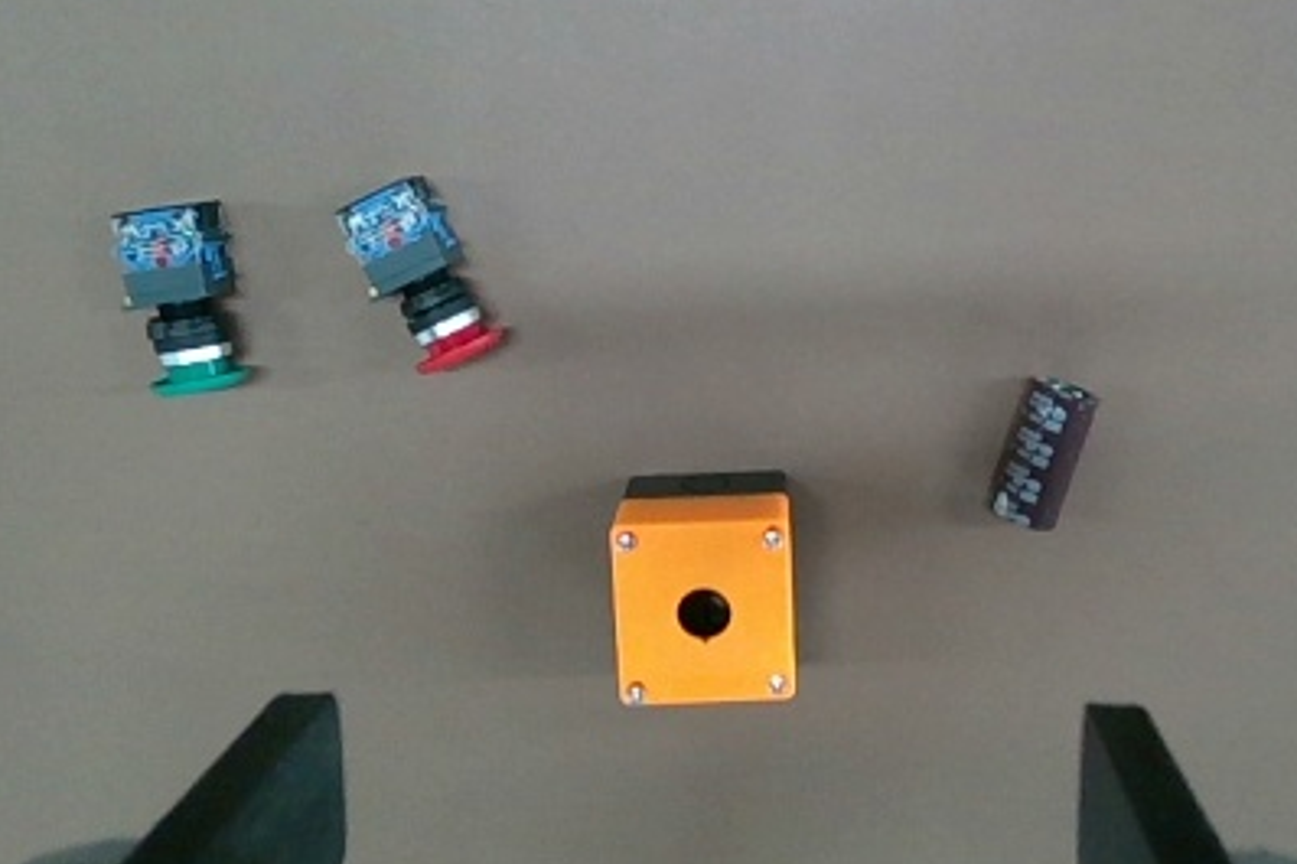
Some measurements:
the orange box width, estimated	72 millimeters.
distance camera to the orange box	507 millimeters.
